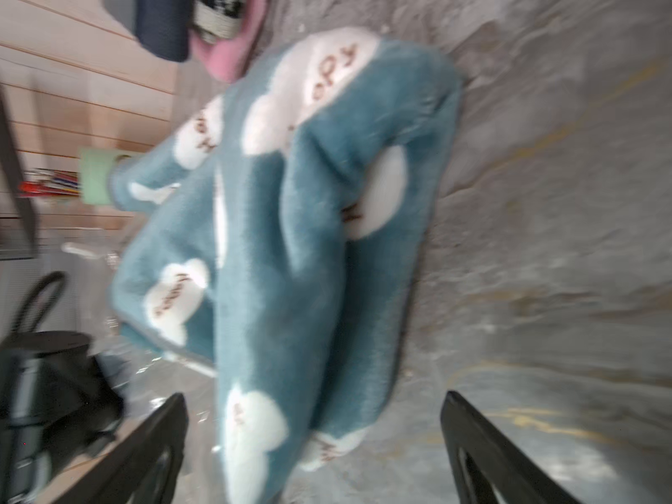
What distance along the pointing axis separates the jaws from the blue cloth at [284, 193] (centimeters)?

Around 4.5 centimeters

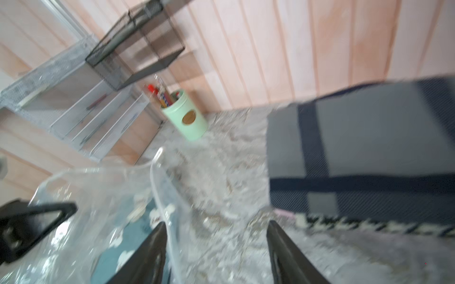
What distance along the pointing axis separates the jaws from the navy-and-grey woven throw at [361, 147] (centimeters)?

Around 14.6 centimeters

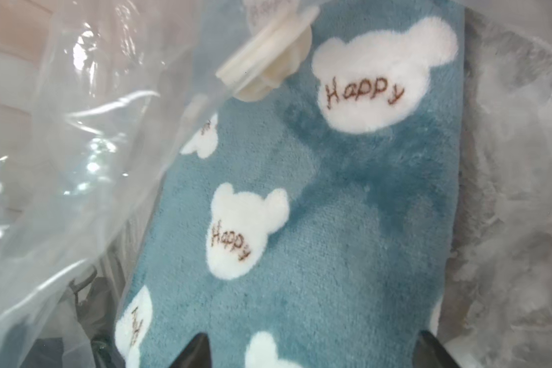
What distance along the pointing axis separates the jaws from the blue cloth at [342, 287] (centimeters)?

Around 4.6 centimeters

